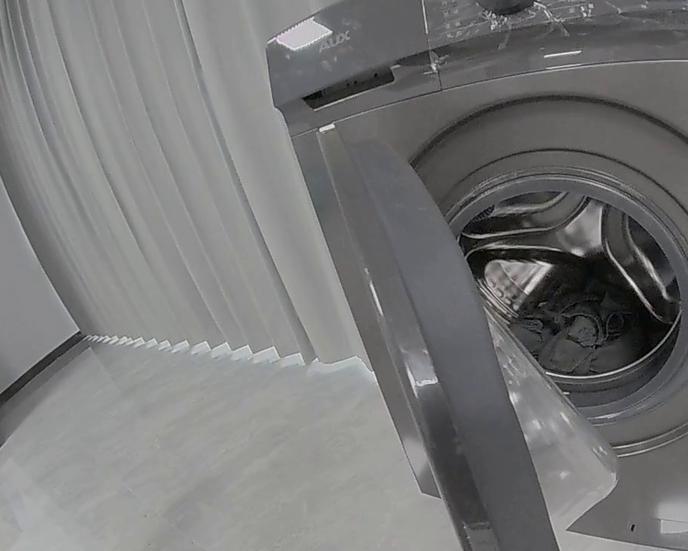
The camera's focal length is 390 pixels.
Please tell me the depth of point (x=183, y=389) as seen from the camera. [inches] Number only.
65.6
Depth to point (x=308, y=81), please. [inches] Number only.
17.4
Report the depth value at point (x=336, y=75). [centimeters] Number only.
41.6
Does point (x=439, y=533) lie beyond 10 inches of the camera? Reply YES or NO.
YES.
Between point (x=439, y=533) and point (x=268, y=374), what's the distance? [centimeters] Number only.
99.8
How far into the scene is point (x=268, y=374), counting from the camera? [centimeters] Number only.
150.3
